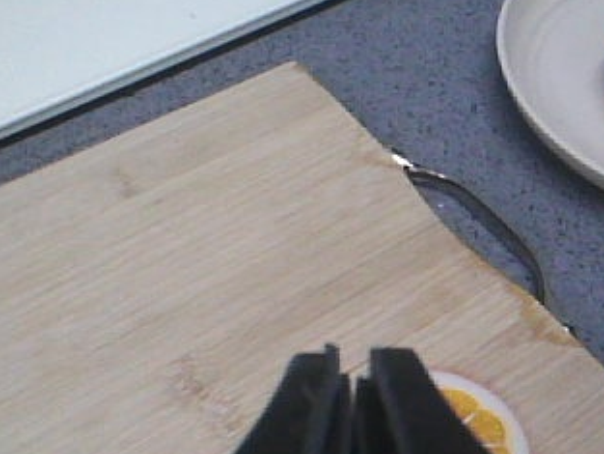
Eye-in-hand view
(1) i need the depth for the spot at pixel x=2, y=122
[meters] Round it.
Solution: Around 0.41 meters.
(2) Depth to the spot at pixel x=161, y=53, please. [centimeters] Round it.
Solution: Around 43 centimeters.
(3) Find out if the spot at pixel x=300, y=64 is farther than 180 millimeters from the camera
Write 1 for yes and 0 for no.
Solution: 1
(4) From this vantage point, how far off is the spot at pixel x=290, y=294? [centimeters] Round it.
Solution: Around 35 centimeters.
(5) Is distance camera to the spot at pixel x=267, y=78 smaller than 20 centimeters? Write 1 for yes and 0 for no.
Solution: 0
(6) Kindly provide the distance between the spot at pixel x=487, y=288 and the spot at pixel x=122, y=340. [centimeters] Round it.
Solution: Around 13 centimeters.
